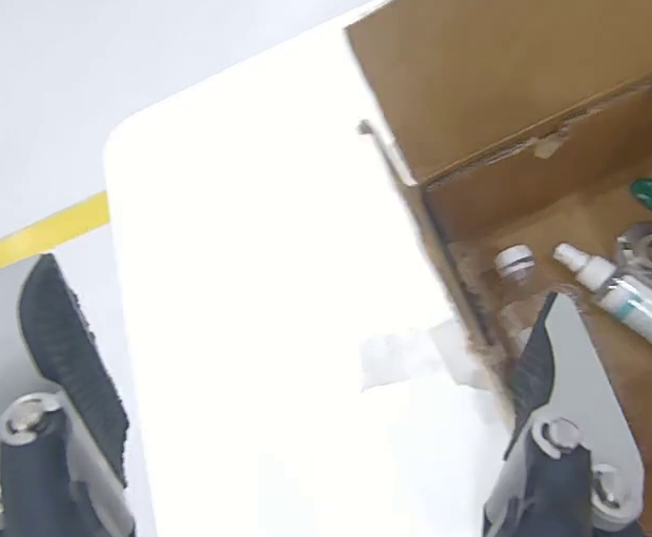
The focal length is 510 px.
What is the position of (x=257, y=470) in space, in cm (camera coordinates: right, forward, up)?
(-6.8, 49.0, -20.0)

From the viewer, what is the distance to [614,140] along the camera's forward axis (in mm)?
368

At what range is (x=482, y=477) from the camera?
429mm

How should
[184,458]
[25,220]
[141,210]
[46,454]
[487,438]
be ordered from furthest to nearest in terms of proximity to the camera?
[25,220] > [141,210] > [184,458] > [487,438] > [46,454]

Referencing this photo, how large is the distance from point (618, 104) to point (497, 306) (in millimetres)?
190

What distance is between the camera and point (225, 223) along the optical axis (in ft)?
1.817

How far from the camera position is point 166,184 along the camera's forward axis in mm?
589

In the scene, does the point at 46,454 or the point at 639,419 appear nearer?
the point at 46,454

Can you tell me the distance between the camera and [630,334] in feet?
1.346

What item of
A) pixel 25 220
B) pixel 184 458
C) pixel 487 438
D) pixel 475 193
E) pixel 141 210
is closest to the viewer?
pixel 475 193

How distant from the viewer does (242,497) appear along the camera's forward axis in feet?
1.605

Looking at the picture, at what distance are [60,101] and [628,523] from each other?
5.816ft

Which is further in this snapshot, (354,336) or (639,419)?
(354,336)

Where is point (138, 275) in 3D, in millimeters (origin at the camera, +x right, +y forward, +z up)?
(-219, 577, -9)

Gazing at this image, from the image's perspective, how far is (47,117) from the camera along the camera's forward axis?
59.94 inches

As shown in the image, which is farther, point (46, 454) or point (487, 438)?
point (487, 438)

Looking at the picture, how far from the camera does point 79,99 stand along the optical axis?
149.4cm

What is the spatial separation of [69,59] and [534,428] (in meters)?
1.811

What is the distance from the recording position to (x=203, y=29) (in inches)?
54.92

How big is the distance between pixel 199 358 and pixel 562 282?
0.362 metres

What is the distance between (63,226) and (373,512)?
1.308 metres

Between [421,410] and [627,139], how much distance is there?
27.4cm

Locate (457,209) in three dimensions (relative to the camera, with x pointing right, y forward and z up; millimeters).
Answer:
(100, 386, 45)
